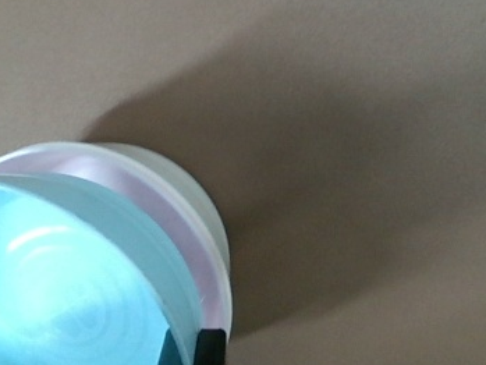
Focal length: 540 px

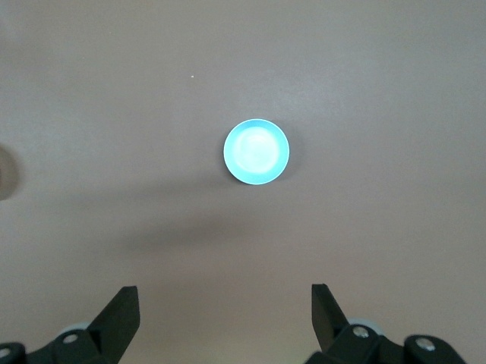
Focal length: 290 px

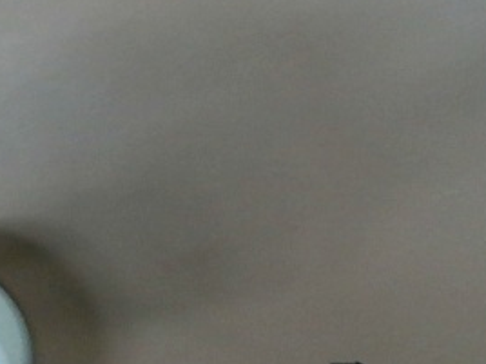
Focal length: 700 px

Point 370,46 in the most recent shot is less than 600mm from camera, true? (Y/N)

Y.

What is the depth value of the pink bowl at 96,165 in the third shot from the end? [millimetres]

About 199mm from the camera.

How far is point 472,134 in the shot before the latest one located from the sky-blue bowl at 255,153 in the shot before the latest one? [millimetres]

Straight line: 419mm.

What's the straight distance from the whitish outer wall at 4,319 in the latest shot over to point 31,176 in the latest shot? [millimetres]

Roughly 79mm.

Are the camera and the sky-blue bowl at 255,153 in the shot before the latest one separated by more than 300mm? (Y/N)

Y.

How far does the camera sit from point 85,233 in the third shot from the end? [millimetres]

Estimated at 181mm.

